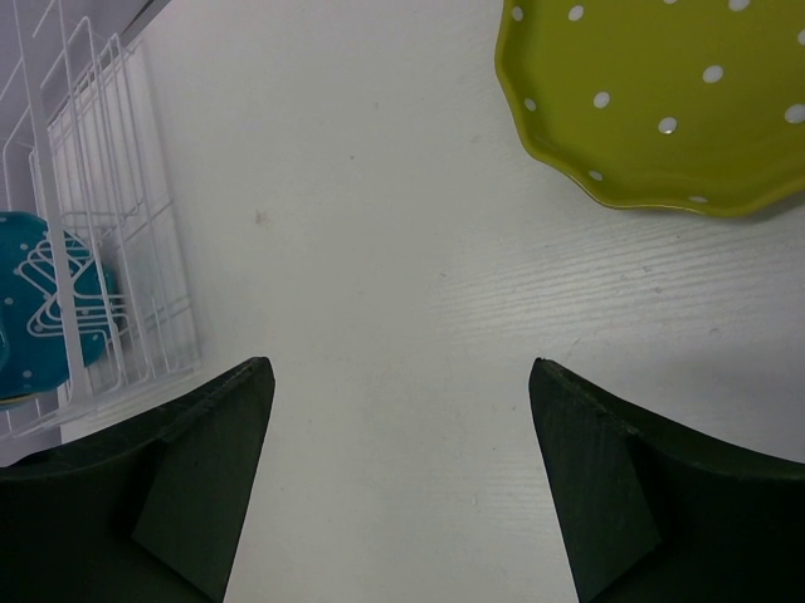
How far past the fingertips, in the pointing direction, is the lime green plate seen at (667, 103) in centimetres? Reply in plain English. In the pointing direction, the distance still to close between the jaws and the lime green plate seen at (667, 103) is 13.4 cm.
Gripper needs to go left or right to reach the lime green plate seen at (667, 103)? Reply in plain English. To line up with the lime green plate seen at (667, 103), the gripper must shift right.
